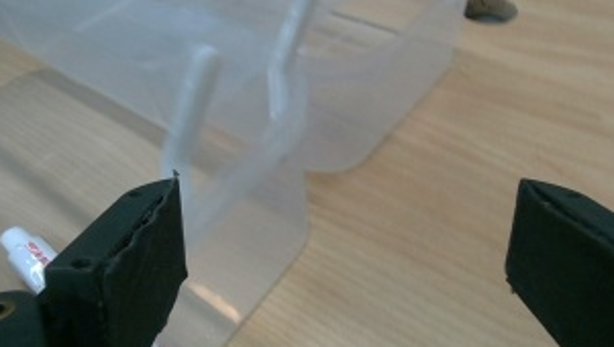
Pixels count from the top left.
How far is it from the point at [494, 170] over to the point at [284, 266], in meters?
Roughly 0.140 m.
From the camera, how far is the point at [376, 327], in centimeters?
Roughly 21.4 cm.
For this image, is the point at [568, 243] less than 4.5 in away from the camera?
Yep.
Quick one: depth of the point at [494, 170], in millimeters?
Roughly 270 mm.
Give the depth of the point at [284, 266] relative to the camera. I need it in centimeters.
Roughly 23.9 cm.
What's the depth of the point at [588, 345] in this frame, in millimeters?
Roughly 75 mm.
